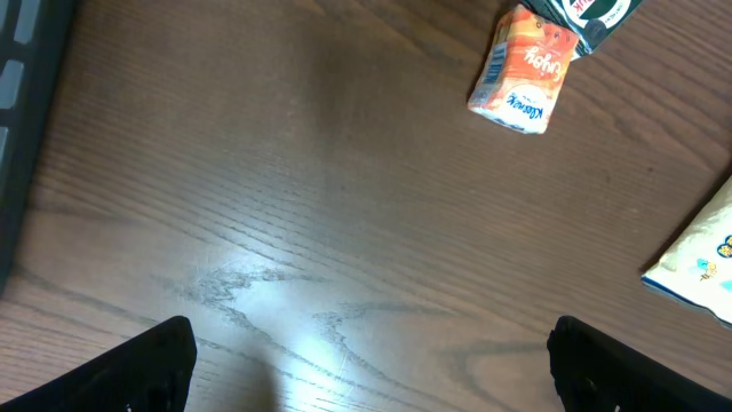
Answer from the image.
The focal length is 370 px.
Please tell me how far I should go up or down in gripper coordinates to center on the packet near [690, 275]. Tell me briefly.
It's 4.8 in down.
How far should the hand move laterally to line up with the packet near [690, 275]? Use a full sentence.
The side offset from the fingertips to the packet near [690, 275] works out to 11.1 in right.
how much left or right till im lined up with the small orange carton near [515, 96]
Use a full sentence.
To line the gripper up with the small orange carton near [515, 96], it needs to move 3.9 in right.
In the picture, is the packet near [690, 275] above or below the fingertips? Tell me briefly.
The packet near [690, 275] appears above the fingertips in the picture.
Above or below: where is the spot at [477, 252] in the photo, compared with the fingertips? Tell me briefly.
In the photo, the spot at [477, 252] is above the fingertips.
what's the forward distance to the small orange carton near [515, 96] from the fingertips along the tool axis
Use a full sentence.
Depth-wise, along the approach, the small orange carton near [515, 96] lies in front of the fingers by 7.4 in.
